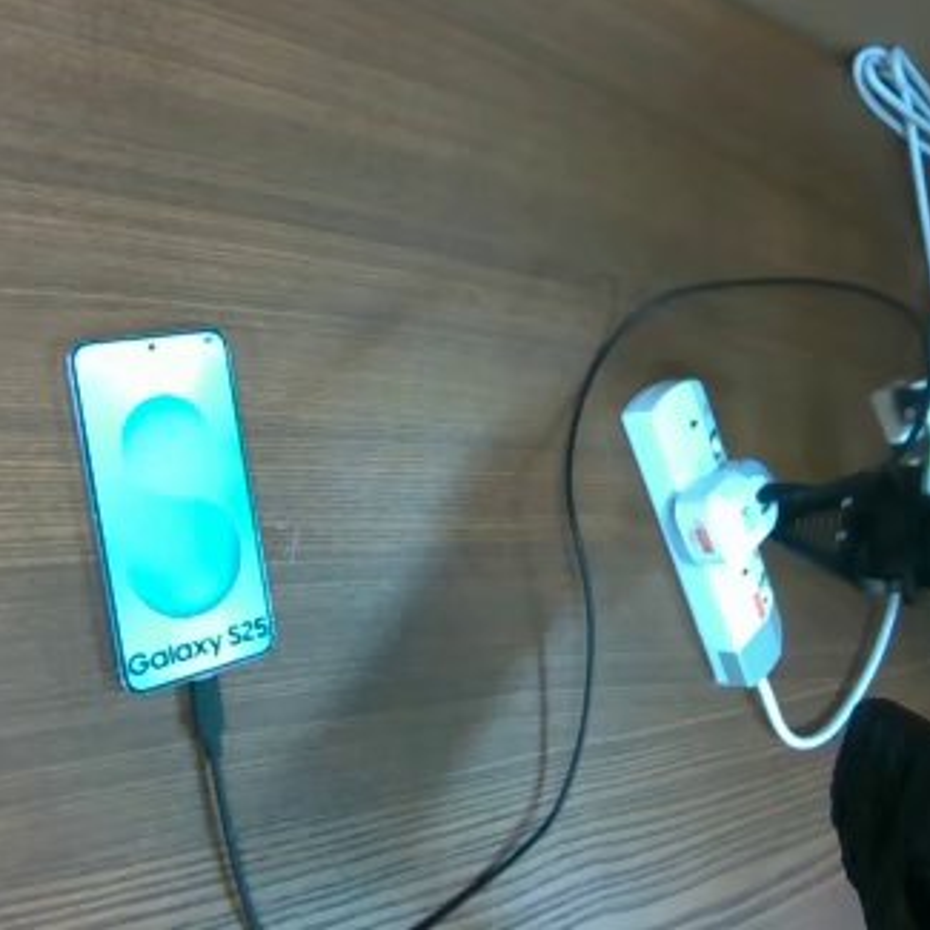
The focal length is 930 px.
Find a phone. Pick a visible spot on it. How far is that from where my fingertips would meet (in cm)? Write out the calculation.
Where the fingertips would meet: pixel (393, 745), depth ≈ 9.5 cm
Phone: pixel (181, 556), depth ≈ 38.6 cm
Forward = object depth - fingertip depth = 38.6 - 9.5 = 29.1 cm
Right of the fingertips ≈ -9.1 cm
Down from the fingertips ≈ 2.4 cm
Distance = sqrt(forward^2 + right^2 + down^2) = sqrt(29.1^2 + (-9.1)^2 + 2.4^2) = 30.6 cm
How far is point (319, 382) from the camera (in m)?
0.440
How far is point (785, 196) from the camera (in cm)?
68.9
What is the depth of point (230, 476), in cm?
40.0
